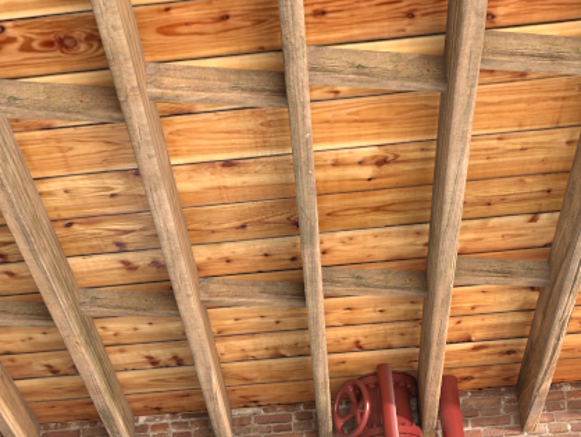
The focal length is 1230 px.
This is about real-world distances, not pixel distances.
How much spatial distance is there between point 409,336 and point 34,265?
7.46 feet

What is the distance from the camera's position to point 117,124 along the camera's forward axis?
486 centimetres

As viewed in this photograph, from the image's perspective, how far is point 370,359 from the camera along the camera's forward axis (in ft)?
22.3

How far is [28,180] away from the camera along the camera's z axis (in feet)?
16.5

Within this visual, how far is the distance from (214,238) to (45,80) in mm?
1327

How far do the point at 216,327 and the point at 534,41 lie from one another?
8.20ft

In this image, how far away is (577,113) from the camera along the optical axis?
16.5ft

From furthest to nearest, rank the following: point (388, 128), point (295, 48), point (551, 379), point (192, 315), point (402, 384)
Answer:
1. point (402, 384)
2. point (551, 379)
3. point (192, 315)
4. point (388, 128)
5. point (295, 48)

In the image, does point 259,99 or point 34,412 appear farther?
point 34,412

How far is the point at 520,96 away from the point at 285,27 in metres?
1.25

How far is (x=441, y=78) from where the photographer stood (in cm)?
460

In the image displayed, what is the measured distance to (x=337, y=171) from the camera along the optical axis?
5.24 meters

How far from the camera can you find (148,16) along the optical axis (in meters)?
4.35

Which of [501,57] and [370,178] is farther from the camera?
[370,178]

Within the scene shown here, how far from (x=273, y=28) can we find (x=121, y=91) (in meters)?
0.60

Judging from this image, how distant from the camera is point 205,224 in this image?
18.1 feet

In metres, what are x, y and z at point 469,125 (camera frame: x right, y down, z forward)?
(0.65, -0.33, 4.59)

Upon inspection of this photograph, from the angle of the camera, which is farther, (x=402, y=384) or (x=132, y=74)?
(x=402, y=384)

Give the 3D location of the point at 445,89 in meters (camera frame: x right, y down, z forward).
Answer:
(0.57, -0.47, 4.64)

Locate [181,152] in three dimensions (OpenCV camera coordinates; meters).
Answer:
(-0.45, -0.27, 5.04)

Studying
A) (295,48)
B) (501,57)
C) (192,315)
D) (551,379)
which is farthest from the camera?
(551,379)

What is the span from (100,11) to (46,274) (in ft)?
5.47

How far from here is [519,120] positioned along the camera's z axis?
16.5 feet
